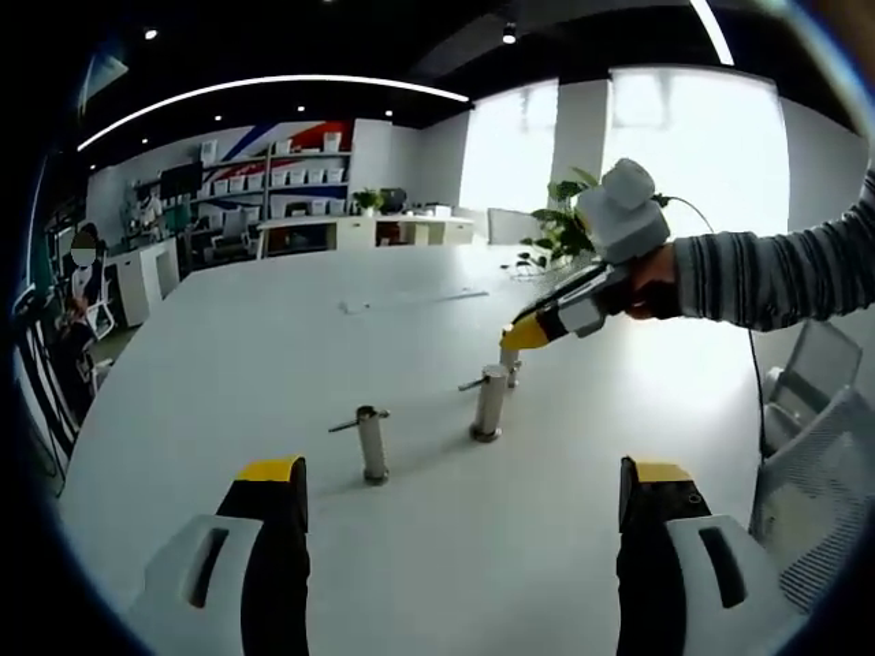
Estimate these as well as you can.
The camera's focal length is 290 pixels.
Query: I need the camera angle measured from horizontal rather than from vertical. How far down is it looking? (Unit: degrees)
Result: ~25°
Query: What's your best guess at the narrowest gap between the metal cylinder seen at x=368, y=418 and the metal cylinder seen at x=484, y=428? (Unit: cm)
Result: ~8.1 cm
